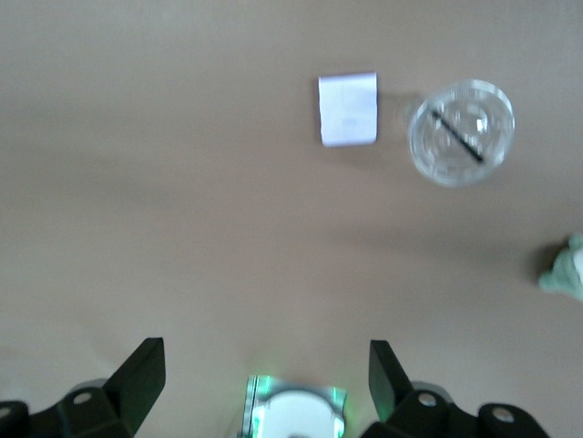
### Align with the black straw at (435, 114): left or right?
Right for the black straw at (435, 114).

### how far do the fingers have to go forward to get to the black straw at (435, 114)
Close to 7.4 inches.

